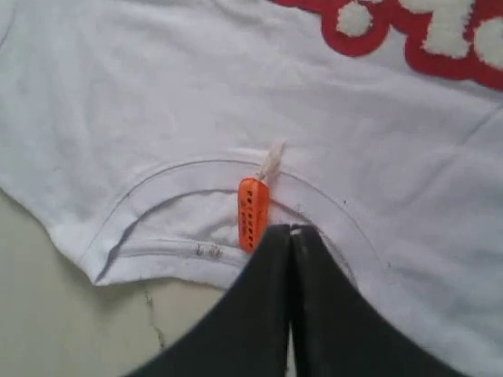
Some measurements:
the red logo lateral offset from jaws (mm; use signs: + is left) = -102
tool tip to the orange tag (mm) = 131
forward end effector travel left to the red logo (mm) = 145
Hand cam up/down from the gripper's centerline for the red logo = up
